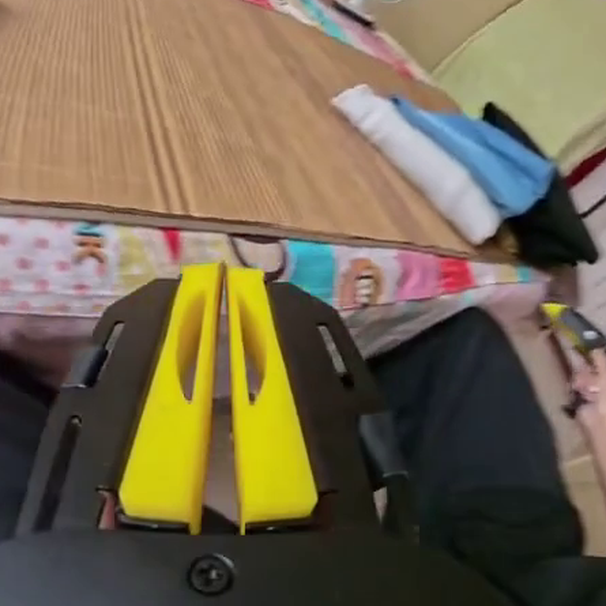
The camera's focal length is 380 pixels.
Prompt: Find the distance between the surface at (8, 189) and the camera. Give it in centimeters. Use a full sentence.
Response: Seen from the camera, the surface at (8, 189) lies at a depth of 21.4 centimeters.

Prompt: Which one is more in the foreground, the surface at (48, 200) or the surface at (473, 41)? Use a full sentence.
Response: Out of the surface at (48, 200) and the surface at (473, 41), closest to the camera is the surface at (48, 200).

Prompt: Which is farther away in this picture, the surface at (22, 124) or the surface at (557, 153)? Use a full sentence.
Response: Ranking the surface at (22, 124) and the surface at (557, 153) by depth, the farther comes out as the surface at (557, 153).

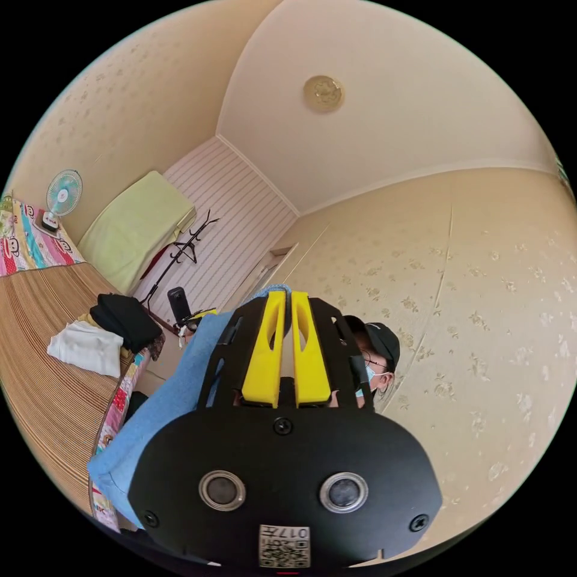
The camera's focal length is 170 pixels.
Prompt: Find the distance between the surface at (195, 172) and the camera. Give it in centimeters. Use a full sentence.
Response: Seen from the camera, the surface at (195, 172) lies at a depth of 231.3 centimeters.

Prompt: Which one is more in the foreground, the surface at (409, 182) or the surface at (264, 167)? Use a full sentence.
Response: Out of the surface at (409, 182) and the surface at (264, 167), closest to the camera is the surface at (409, 182).

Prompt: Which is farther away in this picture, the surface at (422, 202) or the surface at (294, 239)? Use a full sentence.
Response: Ranking the surface at (422, 202) and the surface at (294, 239) by depth, the farther comes out as the surface at (294, 239).

